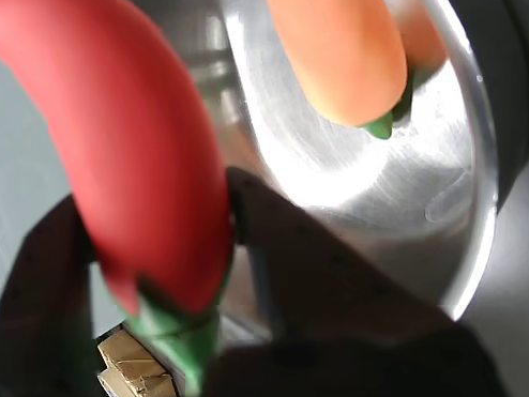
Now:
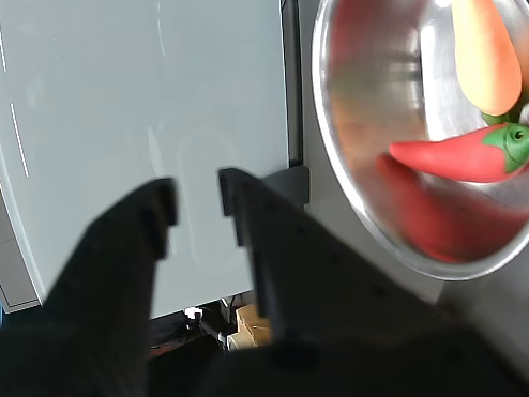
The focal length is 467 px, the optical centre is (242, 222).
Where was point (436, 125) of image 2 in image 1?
[265, 136]
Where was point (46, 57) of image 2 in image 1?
out of view
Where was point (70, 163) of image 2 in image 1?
out of view
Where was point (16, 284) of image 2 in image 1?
out of view
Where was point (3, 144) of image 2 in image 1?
out of view
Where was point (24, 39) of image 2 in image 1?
out of view
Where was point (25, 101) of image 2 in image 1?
out of view
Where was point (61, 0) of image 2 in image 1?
out of view
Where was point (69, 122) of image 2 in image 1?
out of view
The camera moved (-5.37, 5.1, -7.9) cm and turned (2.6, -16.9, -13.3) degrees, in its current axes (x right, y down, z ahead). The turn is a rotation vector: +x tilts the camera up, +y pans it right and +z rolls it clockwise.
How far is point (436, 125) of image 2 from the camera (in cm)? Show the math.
Match in image 1: (265, 136)
Lens distortion: too large to triangulate
Depth by eye ≈ 33.8 cm
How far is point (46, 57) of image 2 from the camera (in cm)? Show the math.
Match in image 1: out of view, so can't triangulate
Depth by eye ≈ 44.8 cm
